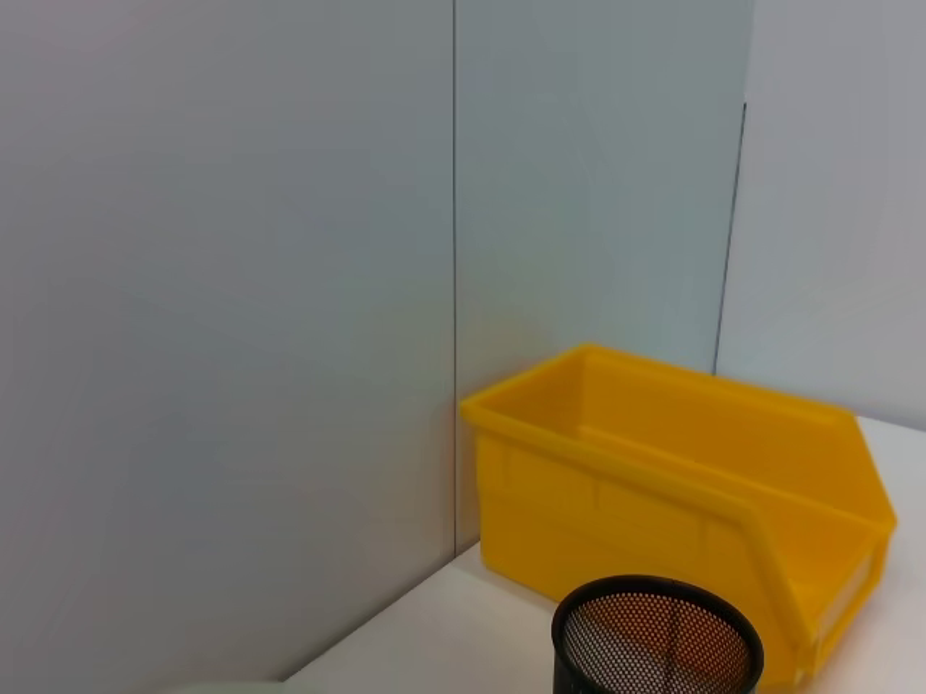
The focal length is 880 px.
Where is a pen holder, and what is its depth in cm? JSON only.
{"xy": [659, 636], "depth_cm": 39.8}
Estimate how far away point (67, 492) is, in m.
0.361
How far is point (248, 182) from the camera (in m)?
0.397
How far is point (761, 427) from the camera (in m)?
0.545
